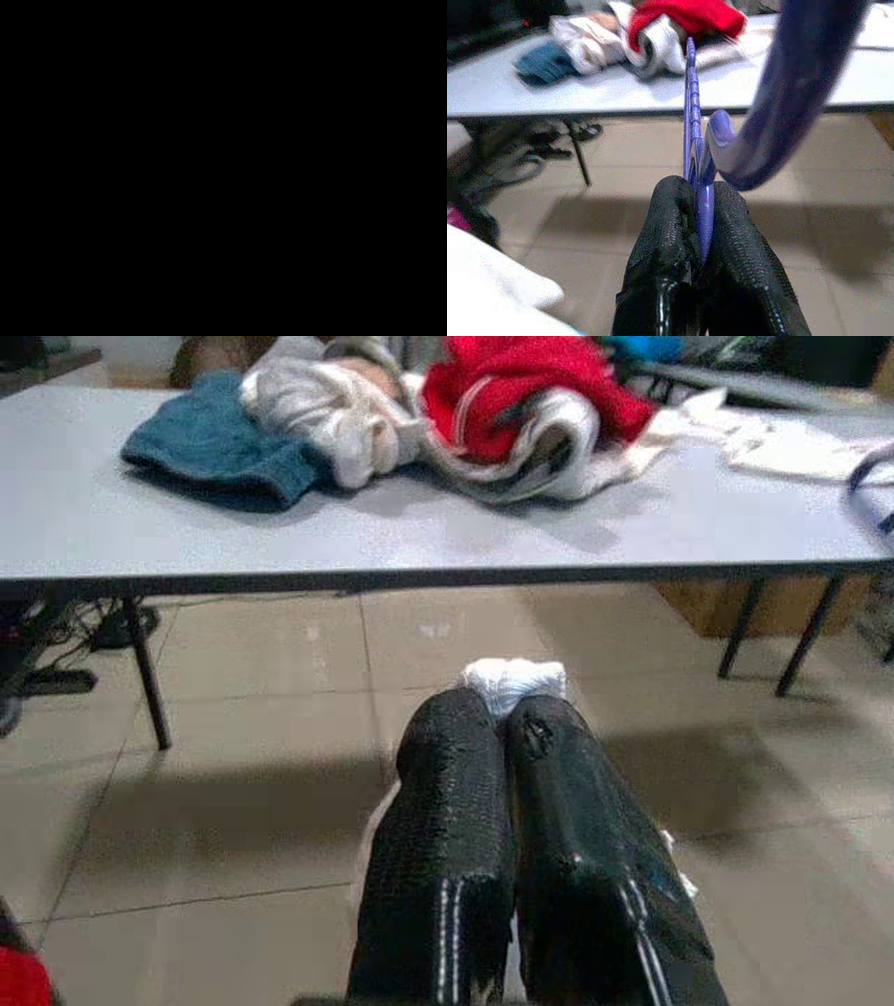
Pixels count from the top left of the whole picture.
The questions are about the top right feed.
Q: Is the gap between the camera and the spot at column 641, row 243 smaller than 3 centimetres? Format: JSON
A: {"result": false}
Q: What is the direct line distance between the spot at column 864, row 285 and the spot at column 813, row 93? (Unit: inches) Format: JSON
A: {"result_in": 41}
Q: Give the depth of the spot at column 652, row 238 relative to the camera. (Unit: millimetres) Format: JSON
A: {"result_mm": 63}
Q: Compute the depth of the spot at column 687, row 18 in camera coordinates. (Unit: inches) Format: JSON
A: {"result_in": 18}
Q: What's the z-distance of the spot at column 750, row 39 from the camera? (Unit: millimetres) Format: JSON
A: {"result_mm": 576}
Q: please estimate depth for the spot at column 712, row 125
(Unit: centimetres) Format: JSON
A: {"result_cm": 6}
